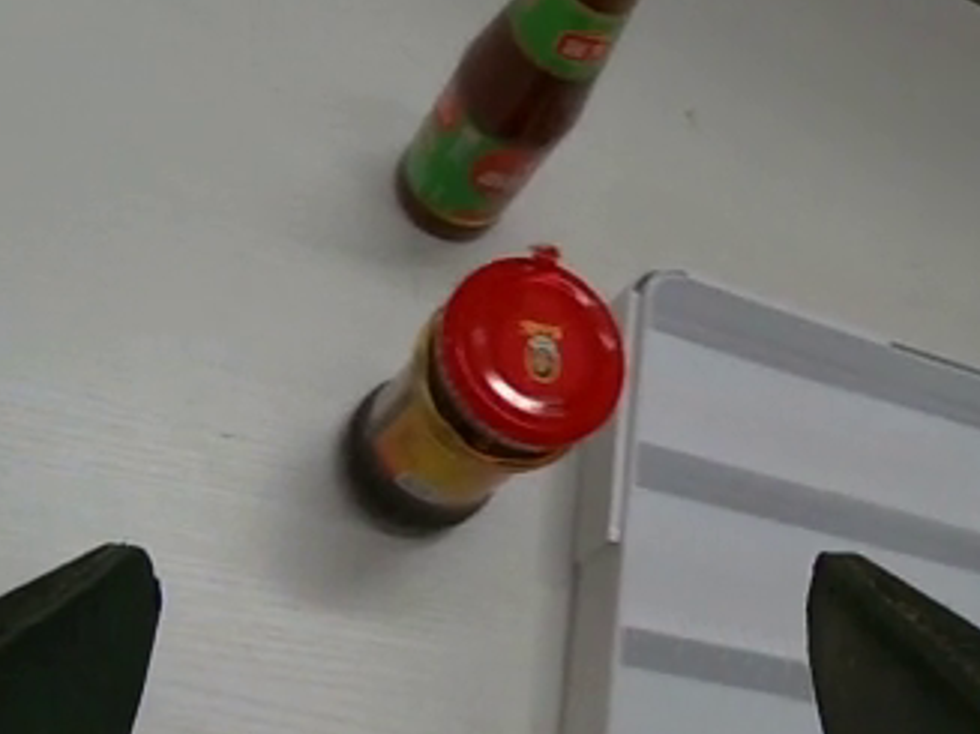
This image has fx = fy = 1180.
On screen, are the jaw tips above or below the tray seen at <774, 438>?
below

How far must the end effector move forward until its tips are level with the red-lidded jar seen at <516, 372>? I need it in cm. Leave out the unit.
17.2

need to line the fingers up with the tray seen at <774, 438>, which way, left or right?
right

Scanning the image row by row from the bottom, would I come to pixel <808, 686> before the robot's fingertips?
yes

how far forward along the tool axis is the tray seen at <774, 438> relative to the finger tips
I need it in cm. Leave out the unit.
28.2

